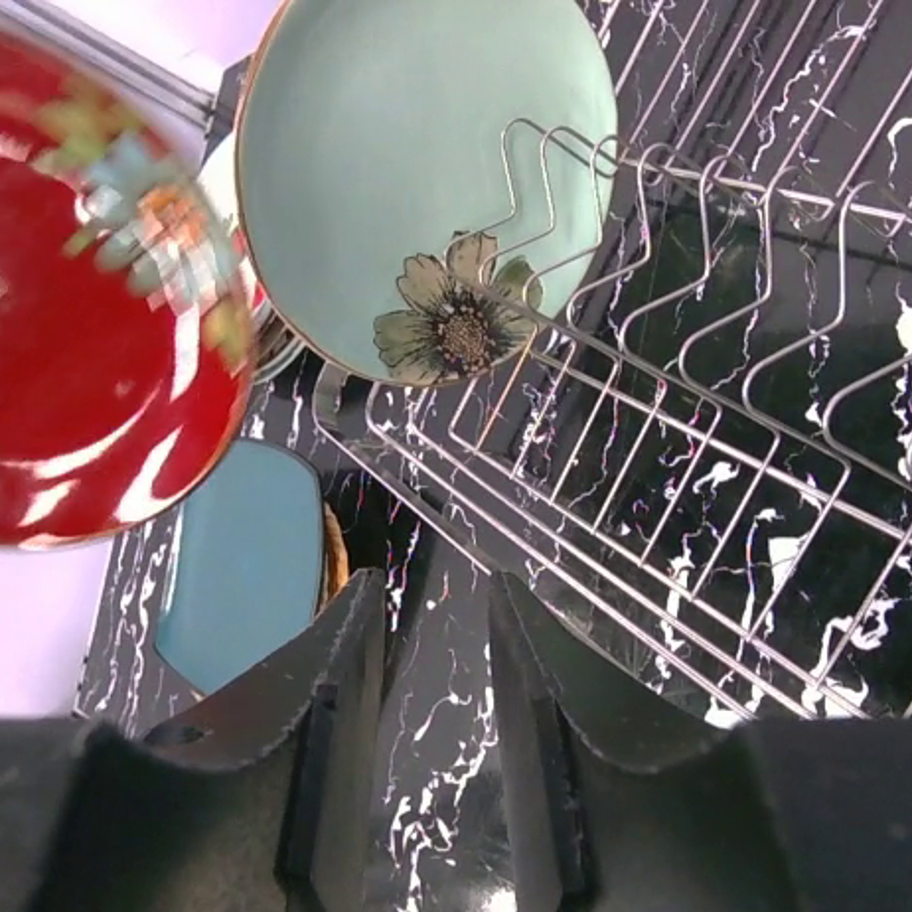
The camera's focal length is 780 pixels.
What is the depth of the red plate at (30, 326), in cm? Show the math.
Real size: about 14.9 cm
Edge pixels: (28, 48), (28, 545)
Apparent size = 545 - 48 = 497 px
Distance from the camera = focal length * real size / apparent size = 780 * 14.9 / 497 = 23.4 cm
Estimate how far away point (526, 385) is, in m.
0.449
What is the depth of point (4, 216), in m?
0.215
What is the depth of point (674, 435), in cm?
37.6
